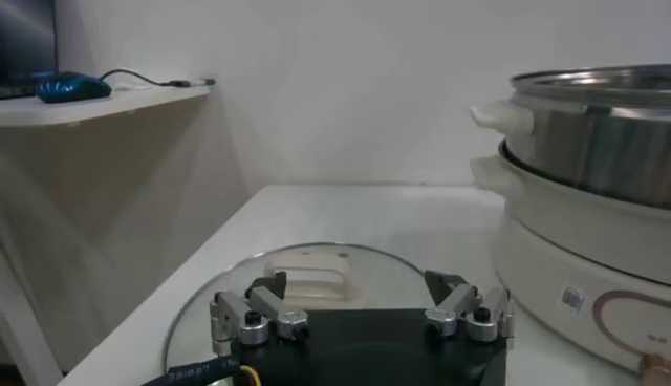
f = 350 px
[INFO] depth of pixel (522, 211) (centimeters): 32.4
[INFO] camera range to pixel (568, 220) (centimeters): 27.6
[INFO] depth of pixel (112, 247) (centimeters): 88.3
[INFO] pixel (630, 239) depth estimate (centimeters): 24.2
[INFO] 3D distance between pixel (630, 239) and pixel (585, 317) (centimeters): 7.7
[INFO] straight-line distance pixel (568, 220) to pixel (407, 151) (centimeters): 41.5
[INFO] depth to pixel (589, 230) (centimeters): 26.4
